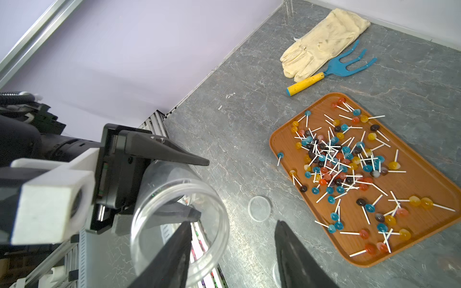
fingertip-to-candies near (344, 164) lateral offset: 24.2 centimetres right
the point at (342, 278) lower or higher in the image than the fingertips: lower
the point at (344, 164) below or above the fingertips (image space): above
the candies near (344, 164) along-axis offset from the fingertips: 23.2 centimetres
